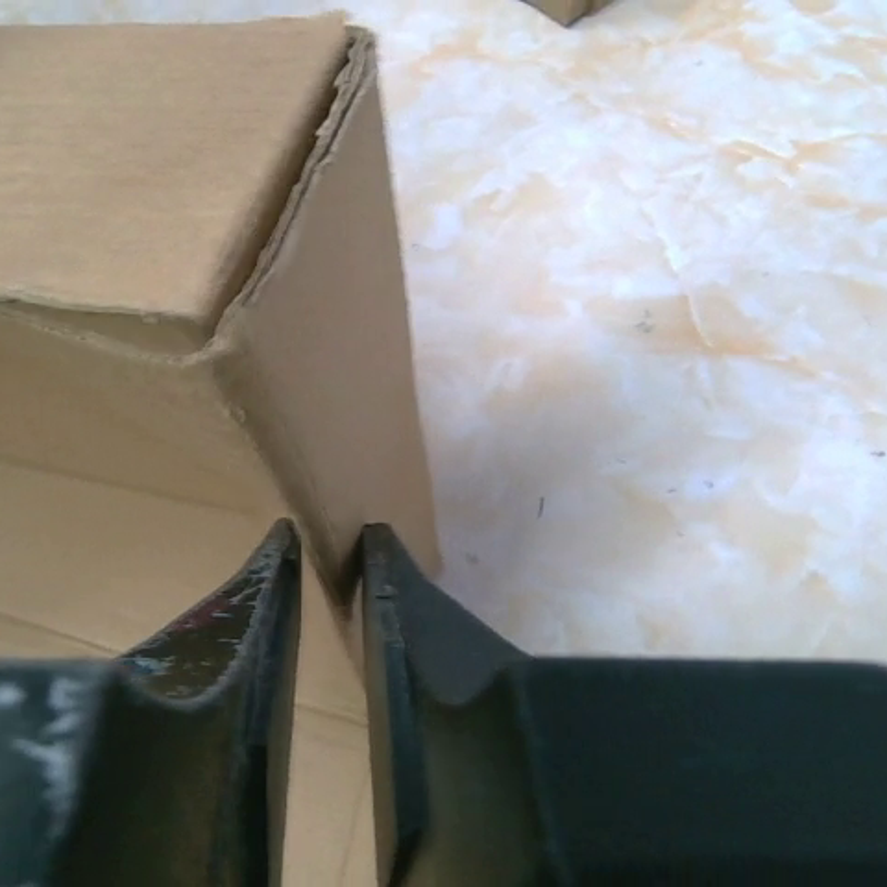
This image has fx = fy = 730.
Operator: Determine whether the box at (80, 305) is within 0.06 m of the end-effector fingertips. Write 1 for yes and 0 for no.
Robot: 0
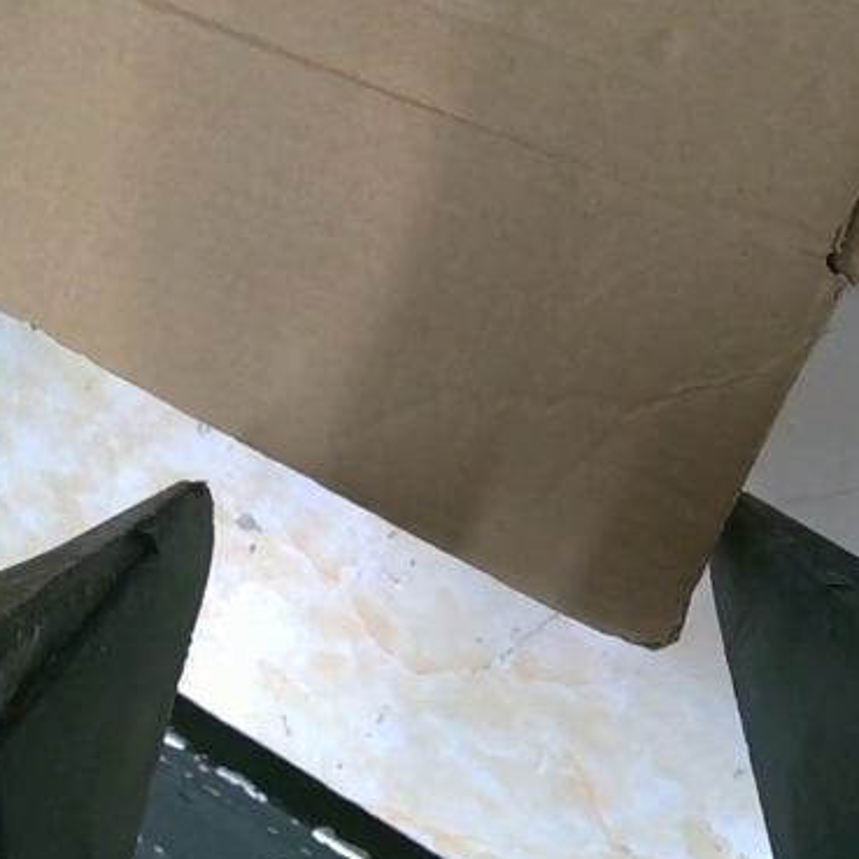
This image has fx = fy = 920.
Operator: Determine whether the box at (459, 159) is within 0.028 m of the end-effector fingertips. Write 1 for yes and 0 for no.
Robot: 0
